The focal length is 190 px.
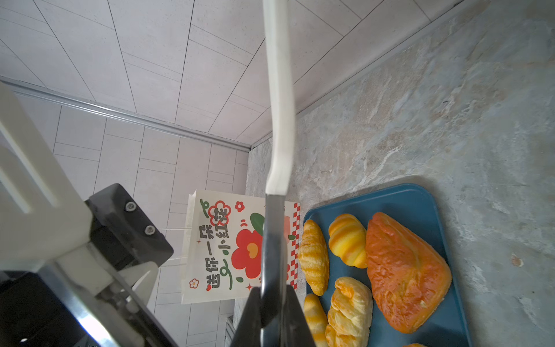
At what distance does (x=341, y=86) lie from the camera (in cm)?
44.8

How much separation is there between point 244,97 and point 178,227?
55.5 centimetres

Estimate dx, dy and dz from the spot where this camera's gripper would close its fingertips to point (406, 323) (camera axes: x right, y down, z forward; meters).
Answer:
(0.180, 0.113, 0.155)

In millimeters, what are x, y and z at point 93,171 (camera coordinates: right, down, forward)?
(-620, -55, 694)

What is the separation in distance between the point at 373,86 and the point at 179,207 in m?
0.766

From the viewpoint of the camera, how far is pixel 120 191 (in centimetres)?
15.1

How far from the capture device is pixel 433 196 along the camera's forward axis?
0.267m

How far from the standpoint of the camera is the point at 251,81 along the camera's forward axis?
50.8 cm

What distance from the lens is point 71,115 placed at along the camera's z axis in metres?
0.675

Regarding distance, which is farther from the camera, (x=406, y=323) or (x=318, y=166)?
(x=318, y=166)

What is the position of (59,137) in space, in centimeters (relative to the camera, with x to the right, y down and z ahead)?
(-70.2, -15.9, 65.9)

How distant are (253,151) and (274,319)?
81.3 cm

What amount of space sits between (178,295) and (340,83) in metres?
0.896

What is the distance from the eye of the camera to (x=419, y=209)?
0.900 feet

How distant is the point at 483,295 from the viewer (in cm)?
21.4

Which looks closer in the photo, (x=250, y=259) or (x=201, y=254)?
(x=201, y=254)

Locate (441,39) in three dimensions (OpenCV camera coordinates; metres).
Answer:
(0.254, -0.201, 0.285)

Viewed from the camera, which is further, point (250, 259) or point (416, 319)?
point (250, 259)

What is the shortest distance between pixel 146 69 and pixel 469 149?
2.161ft

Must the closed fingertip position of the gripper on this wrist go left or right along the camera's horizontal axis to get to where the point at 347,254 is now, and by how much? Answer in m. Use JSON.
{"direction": "right", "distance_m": 0.134}

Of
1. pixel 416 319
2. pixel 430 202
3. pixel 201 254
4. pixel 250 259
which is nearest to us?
pixel 416 319

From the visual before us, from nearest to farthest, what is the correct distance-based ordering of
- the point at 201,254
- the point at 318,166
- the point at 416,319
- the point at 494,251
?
the point at 494,251, the point at 416,319, the point at 201,254, the point at 318,166

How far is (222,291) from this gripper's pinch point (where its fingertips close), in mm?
360

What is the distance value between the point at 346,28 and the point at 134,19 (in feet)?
1.285

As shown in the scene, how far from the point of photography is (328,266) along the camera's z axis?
0.395m

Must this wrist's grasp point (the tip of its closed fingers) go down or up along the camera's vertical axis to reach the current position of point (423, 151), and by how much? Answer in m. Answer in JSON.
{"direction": "up", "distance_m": 0.100}

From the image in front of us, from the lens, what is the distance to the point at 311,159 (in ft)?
1.669
